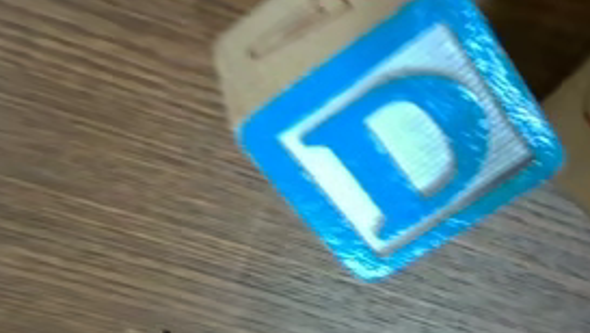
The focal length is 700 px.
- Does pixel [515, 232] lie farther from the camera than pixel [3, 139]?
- Yes.
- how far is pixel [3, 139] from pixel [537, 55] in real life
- 3.4 in.
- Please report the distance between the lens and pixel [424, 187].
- 3.2 in.
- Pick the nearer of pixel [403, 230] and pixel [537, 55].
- Pixel [403, 230].
